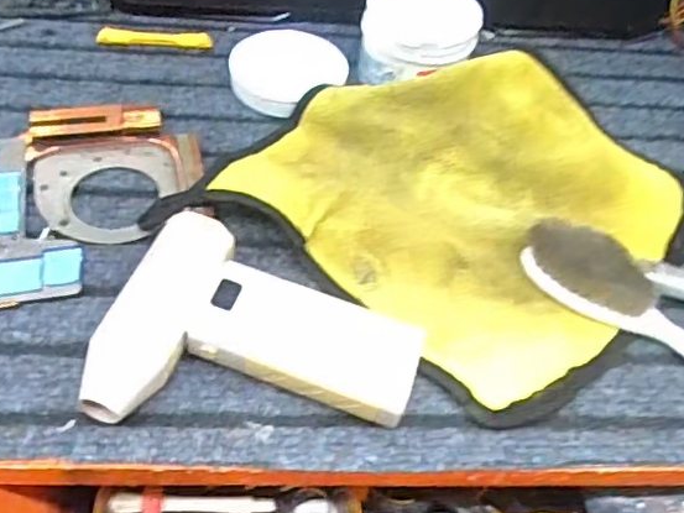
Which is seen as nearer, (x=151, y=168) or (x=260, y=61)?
(x=151, y=168)

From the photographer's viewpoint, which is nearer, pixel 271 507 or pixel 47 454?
pixel 47 454

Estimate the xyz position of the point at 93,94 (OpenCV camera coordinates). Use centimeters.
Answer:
(-16.5, -10.7, 44.9)

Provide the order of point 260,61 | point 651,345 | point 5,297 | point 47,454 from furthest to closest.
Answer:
point 260,61 > point 651,345 > point 5,297 > point 47,454

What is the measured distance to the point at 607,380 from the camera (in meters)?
0.36

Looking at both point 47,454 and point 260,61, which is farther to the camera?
point 260,61

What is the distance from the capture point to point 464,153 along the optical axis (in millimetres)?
428

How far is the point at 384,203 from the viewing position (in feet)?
1.27

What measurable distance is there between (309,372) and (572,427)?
130 mm

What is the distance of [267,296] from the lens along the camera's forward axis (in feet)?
1.08

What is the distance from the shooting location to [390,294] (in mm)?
362

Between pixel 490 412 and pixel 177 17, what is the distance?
36.7 centimetres

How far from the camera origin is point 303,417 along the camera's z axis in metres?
0.32

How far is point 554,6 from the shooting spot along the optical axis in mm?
551

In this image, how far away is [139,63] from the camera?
1.567 feet

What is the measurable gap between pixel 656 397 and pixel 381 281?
0.15m

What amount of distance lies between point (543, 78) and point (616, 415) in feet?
0.68

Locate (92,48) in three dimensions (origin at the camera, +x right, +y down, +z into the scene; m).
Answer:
(-0.176, -0.147, 0.477)

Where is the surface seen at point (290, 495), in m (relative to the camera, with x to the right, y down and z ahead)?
(-0.031, 0.139, 0.405)

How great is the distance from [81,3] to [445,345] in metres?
0.38

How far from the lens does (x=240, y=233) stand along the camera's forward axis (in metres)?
0.39

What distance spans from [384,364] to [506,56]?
8.77 inches

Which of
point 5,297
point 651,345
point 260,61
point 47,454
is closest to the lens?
point 47,454
